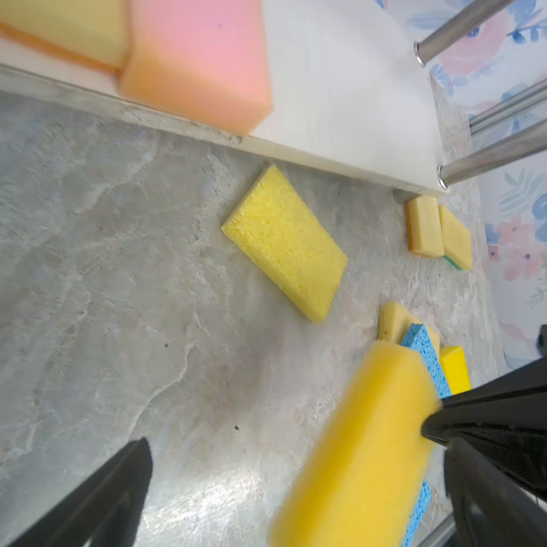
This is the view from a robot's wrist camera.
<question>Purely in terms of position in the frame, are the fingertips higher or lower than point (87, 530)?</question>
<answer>higher</answer>
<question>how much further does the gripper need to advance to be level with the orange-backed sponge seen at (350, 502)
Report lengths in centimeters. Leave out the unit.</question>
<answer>2.1</answer>
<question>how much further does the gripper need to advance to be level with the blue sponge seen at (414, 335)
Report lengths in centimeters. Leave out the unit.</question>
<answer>22.2</answer>
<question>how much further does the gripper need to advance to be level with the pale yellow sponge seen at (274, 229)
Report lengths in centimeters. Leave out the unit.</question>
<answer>19.3</answer>
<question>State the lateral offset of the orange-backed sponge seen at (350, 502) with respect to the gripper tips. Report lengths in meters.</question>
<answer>right by 0.026</answer>
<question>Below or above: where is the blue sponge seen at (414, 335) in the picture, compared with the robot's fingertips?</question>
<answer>above</answer>
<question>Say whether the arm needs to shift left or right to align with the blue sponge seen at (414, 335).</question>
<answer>right</answer>
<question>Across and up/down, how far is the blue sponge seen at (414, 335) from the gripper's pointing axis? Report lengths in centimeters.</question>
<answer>right by 13.8, down by 12.0</answer>
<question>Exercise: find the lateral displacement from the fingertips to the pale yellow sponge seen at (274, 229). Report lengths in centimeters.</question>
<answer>left by 1.5</answer>
